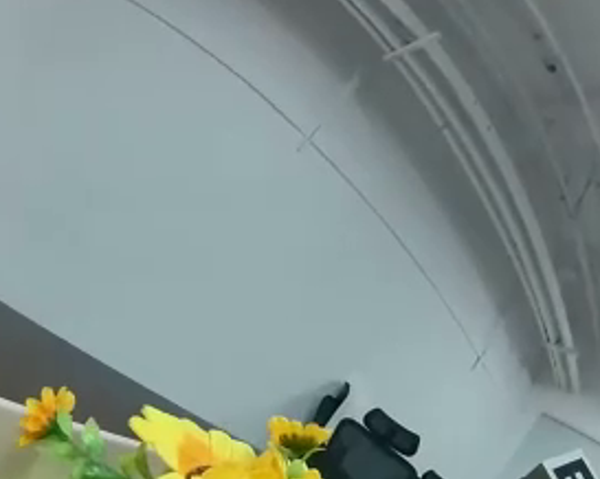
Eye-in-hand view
> Give me the range from the camera to point [185, 341].
[A] 5.02 m
[B] 1.62 m
[C] 0.92 m
[D] 2.85 m
B
> Taking 0.6 m as the threshold, is point [106, 174] beyond it from the camera?
[A] No
[B] Yes
B
> how far apart point [372, 400] and point [223, 146]
[A] 1.89 m
[B] 4.14 m
A
> Report the depth value at point [372, 400].
[A] 1.43 m
[B] 3.38 m
[C] 5.20 m
[D] 2.20 m
D
> hey which is further back, point [317, 280] or point [27, 161]
[A] point [317, 280]
[B] point [27, 161]
A
> What's the range from the camera to point [223, 146]?
[A] 3.58 m
[B] 0.85 m
[C] 1.75 m
C
> What's the z-distance of point [253, 310] from the camera?
[A] 1.22 m
[B] 1.80 m
[C] 0.82 m
[D] 2.66 m
B
